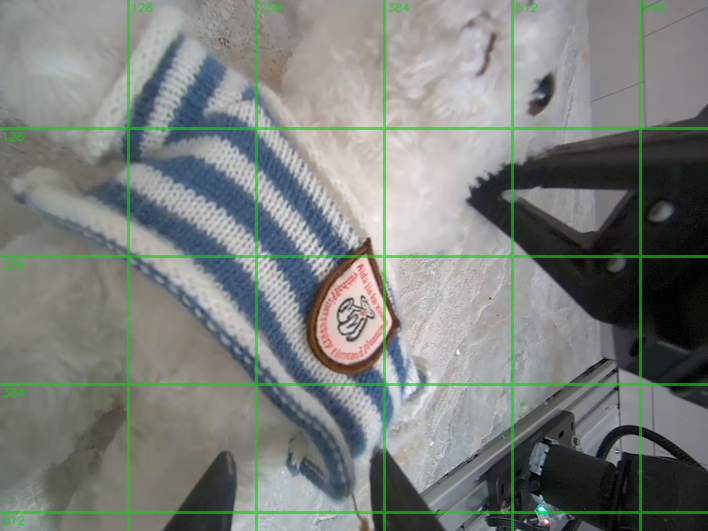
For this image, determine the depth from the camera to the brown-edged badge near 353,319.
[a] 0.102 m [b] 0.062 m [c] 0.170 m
a
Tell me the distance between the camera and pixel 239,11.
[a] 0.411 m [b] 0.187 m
b
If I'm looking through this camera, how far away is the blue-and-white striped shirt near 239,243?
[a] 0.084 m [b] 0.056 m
a
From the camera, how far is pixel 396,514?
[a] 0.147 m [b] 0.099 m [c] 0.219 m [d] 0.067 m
d
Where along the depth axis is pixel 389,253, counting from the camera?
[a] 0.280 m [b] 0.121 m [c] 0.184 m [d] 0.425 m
b
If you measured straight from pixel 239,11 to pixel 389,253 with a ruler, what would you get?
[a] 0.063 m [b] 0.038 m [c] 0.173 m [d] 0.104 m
c
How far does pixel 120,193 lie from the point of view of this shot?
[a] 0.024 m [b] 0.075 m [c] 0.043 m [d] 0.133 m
b
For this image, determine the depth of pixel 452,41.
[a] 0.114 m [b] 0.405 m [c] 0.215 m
a
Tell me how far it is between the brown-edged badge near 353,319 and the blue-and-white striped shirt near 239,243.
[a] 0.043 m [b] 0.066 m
a
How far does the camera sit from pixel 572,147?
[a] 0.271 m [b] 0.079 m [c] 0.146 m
c
